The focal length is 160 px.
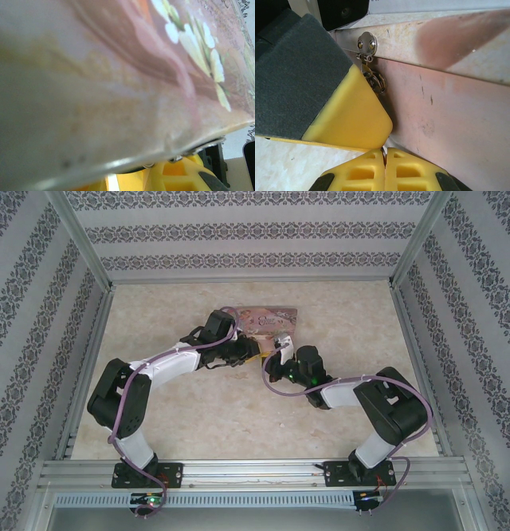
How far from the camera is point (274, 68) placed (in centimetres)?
5.7

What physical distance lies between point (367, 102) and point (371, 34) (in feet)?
0.116

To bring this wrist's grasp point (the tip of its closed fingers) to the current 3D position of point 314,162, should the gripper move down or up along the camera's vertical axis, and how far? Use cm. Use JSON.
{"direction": "down", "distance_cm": 6.6}

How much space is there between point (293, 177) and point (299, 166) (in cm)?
1.6

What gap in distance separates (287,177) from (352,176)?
0.231 metres

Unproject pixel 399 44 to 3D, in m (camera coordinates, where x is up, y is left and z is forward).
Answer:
(0.022, -0.007, 0.064)

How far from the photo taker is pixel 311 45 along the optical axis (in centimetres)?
6.3

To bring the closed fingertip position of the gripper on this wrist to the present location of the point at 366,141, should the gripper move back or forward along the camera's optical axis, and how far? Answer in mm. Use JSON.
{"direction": "back", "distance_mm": 22}

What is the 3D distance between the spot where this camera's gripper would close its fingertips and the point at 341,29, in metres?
0.092

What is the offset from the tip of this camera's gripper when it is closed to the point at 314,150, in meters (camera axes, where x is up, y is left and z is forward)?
(-0.053, 0.114, 0.164)

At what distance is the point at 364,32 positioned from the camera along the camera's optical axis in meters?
0.084

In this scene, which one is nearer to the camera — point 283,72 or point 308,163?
point 283,72

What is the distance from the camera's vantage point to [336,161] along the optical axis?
226mm

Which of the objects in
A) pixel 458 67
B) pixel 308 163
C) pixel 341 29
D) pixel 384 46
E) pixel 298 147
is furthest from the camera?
pixel 298 147

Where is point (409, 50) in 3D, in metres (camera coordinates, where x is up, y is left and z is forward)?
(0.018, -0.010, 0.060)

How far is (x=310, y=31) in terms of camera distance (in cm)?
6.4

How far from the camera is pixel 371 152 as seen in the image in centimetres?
8.4

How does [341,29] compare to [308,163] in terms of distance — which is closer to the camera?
[341,29]

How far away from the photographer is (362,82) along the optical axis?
0.217 feet

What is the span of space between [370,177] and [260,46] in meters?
0.072

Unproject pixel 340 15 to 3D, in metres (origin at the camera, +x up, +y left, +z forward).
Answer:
(0.063, 0.032, 0.119)

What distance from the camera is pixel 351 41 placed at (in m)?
0.100

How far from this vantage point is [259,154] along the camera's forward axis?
29.9cm

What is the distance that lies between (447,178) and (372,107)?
0.136 ft

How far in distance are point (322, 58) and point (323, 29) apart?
1.4 centimetres

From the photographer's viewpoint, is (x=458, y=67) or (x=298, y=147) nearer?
(x=458, y=67)

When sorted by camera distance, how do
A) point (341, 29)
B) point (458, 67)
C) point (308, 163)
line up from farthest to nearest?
point (308, 163)
point (341, 29)
point (458, 67)
